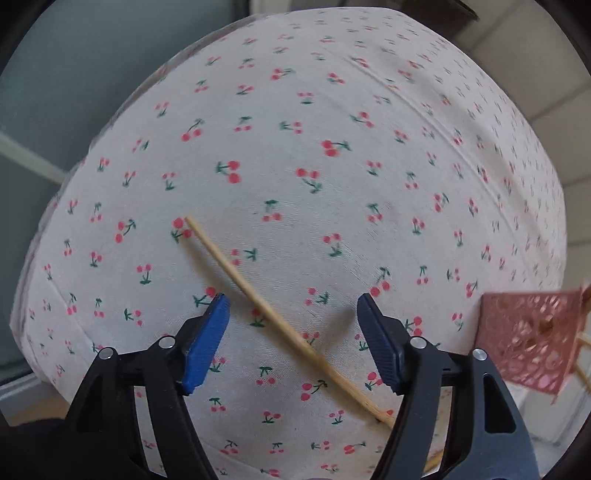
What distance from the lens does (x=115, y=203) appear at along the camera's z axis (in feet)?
0.38

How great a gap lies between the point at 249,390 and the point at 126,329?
8.7 centimetres

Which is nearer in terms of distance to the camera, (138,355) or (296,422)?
(138,355)

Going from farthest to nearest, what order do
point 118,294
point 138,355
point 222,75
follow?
1. point 222,75
2. point 118,294
3. point 138,355

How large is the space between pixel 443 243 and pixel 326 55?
181 mm

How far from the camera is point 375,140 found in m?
0.14

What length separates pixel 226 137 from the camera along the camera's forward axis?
12.9 cm

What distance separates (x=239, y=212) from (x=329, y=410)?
5.55 inches

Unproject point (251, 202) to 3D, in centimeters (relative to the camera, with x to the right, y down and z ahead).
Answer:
(-2.5, -2.2, 12.7)

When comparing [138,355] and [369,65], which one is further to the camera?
[369,65]

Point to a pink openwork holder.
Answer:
(528,343)

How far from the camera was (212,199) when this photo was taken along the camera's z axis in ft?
0.41

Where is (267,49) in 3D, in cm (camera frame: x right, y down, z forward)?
(-2.3, -16.1, 14.0)

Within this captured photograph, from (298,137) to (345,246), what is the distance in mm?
74

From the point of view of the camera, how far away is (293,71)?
14.0 cm

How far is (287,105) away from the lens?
0.446 ft

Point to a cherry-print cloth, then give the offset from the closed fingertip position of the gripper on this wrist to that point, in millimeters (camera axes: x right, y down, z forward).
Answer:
[332,110], offset (26, -127, 9)

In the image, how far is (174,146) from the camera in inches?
4.87

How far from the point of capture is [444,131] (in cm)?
15.3
